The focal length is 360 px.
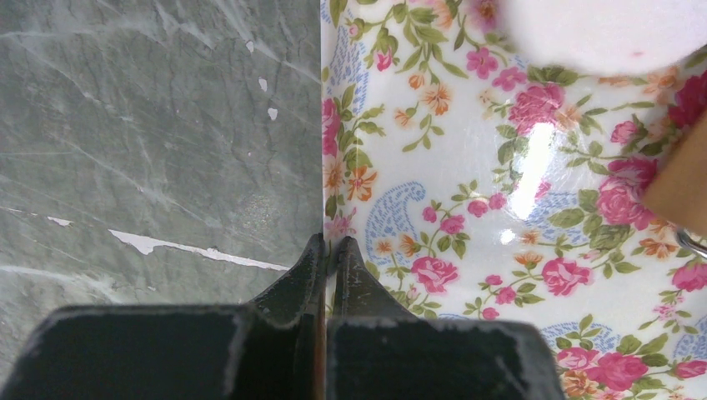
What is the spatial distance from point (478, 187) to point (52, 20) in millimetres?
168

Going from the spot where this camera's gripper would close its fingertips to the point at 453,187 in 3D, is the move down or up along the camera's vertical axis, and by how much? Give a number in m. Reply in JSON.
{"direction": "up", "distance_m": 0.023}

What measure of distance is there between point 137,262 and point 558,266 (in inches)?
7.46

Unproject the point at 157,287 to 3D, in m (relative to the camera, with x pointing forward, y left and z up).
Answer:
(0.176, 0.096, -0.042)

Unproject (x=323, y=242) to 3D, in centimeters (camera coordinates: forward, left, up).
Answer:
(13.1, 1.1, -1.5)

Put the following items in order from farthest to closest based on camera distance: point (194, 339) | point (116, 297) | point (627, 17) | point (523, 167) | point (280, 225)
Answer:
1. point (116, 297)
2. point (280, 225)
3. point (523, 167)
4. point (627, 17)
5. point (194, 339)

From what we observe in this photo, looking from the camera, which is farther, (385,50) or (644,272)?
(644,272)

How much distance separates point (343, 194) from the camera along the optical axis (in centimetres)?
14.2

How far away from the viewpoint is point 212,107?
137 millimetres

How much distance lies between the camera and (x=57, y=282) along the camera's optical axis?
181 mm

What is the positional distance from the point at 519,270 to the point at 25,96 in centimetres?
21.2

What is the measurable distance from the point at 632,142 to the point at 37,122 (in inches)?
9.03

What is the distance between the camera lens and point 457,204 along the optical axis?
141 mm

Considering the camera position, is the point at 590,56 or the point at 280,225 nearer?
the point at 590,56

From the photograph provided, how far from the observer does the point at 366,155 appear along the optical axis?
0.446ft

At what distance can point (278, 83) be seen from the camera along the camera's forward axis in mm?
131

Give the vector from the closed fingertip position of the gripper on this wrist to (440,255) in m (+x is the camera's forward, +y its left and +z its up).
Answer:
(0.001, -0.043, -0.005)

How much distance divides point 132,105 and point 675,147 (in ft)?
0.661

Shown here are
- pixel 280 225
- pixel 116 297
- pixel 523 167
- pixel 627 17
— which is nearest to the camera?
pixel 627 17

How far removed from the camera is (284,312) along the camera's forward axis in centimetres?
7.3

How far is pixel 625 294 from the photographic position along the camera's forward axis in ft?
0.495

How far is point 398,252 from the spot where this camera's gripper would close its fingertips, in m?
0.026

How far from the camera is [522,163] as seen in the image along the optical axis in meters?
0.133

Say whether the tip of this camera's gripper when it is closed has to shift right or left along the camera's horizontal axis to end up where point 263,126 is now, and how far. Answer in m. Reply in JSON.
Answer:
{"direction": "left", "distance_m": 0.028}

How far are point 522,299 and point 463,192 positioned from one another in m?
0.058

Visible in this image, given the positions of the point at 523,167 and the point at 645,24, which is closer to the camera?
the point at 645,24

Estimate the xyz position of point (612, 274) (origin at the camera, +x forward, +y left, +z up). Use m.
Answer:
(0.148, -0.108, -0.030)
